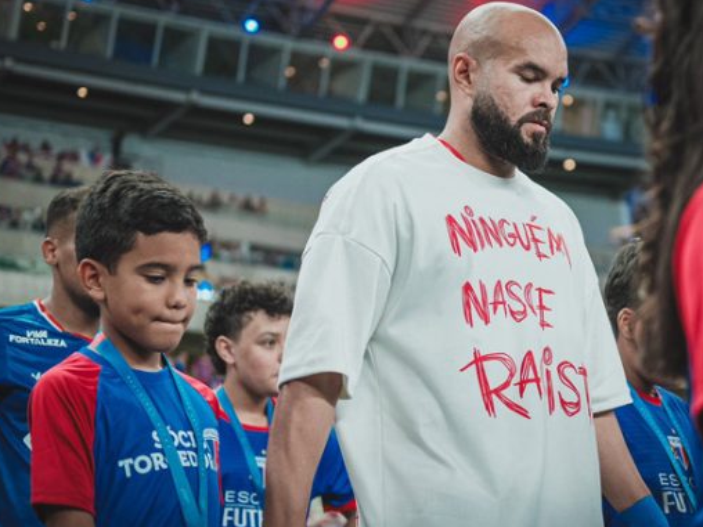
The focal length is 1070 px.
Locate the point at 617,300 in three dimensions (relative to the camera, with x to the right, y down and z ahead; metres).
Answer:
(0.89, 0.12, 3.56)

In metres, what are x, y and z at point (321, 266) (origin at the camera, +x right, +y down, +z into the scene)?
(-0.07, 0.01, 2.41)

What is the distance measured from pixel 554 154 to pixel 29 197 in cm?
1226

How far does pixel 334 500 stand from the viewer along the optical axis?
376 cm

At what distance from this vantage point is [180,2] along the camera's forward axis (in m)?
24.9

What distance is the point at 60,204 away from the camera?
3.74 metres

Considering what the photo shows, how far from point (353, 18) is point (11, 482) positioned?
2382 cm

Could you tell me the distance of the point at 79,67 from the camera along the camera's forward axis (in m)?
22.7

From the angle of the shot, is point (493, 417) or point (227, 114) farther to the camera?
point (227, 114)

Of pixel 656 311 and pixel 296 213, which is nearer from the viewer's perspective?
pixel 656 311

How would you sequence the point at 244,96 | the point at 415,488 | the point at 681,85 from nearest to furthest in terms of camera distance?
the point at 681,85 → the point at 415,488 → the point at 244,96

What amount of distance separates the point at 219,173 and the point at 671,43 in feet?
80.6

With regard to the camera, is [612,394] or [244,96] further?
[244,96]

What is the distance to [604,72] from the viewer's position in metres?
27.2

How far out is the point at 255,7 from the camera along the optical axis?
25.1m

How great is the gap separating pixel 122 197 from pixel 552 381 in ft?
3.98

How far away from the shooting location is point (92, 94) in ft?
78.7

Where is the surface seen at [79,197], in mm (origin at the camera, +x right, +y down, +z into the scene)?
(-931, -227, 3700)

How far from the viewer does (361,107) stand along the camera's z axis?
24.9m

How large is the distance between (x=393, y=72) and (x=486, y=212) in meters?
23.8

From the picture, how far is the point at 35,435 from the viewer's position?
251 centimetres

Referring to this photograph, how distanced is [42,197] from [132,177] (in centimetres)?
1989

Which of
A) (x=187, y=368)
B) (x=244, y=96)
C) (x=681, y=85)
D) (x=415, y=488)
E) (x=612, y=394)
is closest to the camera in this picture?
(x=681, y=85)
